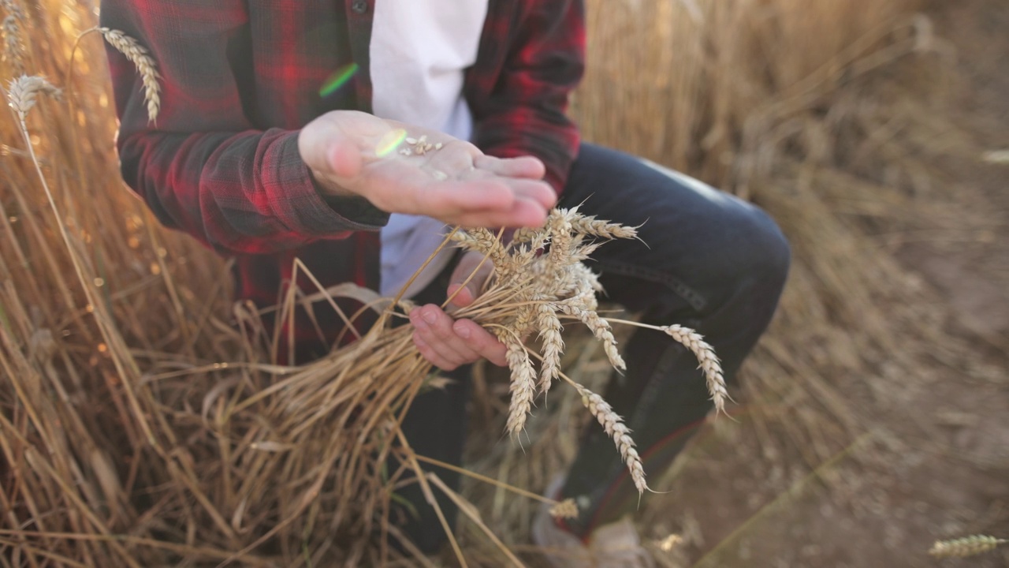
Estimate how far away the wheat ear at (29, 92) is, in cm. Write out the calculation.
Edge pixels: (9, 105), (50, 82)
True size ≈ 5.1 cm
Size in the image = √((50 − 9)² + (105 − 82)²) = 47 px
Focal length ≈ 660 px
Distance = focal length × true size / size in the image = 660 × 5.1 / 47 = 71.6 cm
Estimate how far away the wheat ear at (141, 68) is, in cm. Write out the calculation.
Edge pixels: (100, 26), (155, 121)
True size ≈ 12.5 cm
Size in the image = √((155 − 100)² + (121 − 26)²) = 110 px
Distance = focal length × true size / size in the image = 660 × 12.5 / 110 = 75.0 cm
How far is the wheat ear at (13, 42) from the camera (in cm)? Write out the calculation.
Edge pixels: (9, 15), (17, 76)
True size ≈ 7.2 cm
Size in the image = √((17 − 9)² + (76 − 15)²) = 62 px
Distance = focal length × true size / size in the image = 660 × 7.2 / 62 = 76.6 cm
